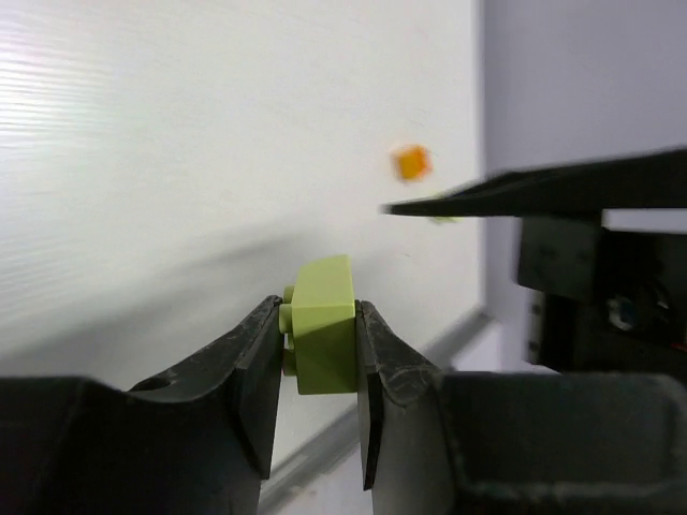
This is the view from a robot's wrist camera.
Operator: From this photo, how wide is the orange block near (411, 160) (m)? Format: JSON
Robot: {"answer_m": 0.039}
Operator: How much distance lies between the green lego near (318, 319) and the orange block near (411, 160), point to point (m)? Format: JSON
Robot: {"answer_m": 0.390}
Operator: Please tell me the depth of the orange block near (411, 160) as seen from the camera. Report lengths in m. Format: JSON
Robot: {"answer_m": 0.480}
